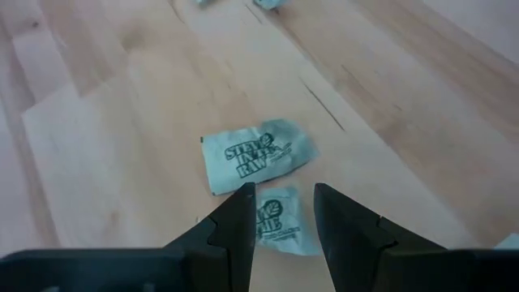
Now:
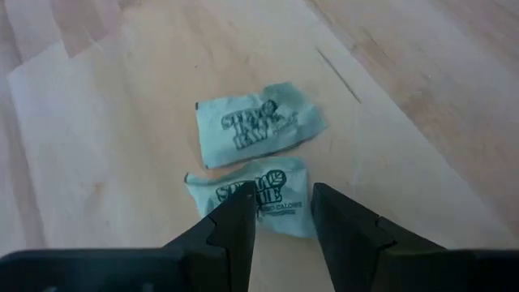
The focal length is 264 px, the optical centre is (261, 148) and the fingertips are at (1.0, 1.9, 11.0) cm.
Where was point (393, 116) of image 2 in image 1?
[373, 142]
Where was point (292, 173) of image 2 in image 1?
[287, 200]
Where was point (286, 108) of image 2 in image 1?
[281, 139]
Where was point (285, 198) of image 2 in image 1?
[284, 224]
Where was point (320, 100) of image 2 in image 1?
[310, 131]
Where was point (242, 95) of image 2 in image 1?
[242, 128]
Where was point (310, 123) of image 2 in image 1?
[302, 152]
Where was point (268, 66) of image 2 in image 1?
[262, 101]
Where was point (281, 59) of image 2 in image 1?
[274, 96]
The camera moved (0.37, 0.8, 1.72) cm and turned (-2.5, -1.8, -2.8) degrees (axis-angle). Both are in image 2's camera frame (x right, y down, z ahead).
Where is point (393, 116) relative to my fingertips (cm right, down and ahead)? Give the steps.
Match in image 1: (373, 142)
Lens distortion: small
With the camera's turn undone = (373, 142) rotated by (2.5, 1.8, 2.8) degrees = (384, 136)
Disparity in y = 136 − 116 = 20 px
Pixels from centre = 136 − 148 = -12 px
Depth = (focal length × move down − pixels from centre × move ahead) ÷ disparity = (264 × 0.8 − (-12) × 1.72) ÷ 20 = (211.2 − (-20.64)) ÷ 20 = 231.84 ÷ 20 = 11.6 cm
Right of the camera = (x − centre x) × depth ÷ focal length = (393 − 261) × 11.6 ÷ 264 = 5.8 cm
Down from the camera = (y − centre y) × depth ÷ focal length = (116 − 148) × 11.6 ÷ 264 = -1.4 cm
From the fingertips = (right, down, depth) − fingertips = (5.8, -1.4, 11.6) − (1.0, 1.9, 11.0) = (4.8, -3.3, 0.6) cm
Between the fingers? no
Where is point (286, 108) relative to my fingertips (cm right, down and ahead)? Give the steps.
Match in image 1: (281, 139)
Lens distortion: small
With the camera's turn undone = (281, 139) rotated by (2.5, 1.8, 2.8) degrees = (290, 129)
Disparity in y = 129 − 108 = 21 px
Pixels from centre = 129 − 148 = -19 px
Depth = (focal length × move down − pixels from centre × move ahead) ÷ disparity = (264 × 0.8 − (-19) × 1.72) ÷ 21 = (211.2 − (-32.68)) ÷ 21 = 243.88 ÷ 21 = 11.6 cm
Right of the camera = (x − centre x) × depth ÷ focal length = (286 − 261) × 11.6 ÷ 264 = 1.1 cm
Down from the camera = (y − centre y) × depth ÷ focal length = (108 − 148) × 11.6 ÷ 264 = -1.8 cm
From the fingertips = (right, down, depth) − fingertips = (1.1, -1.8, 11.6) − (1.0, 1.9, 11.0) = (0.1, -3.7, 0.6) cm
Between the fingers? no
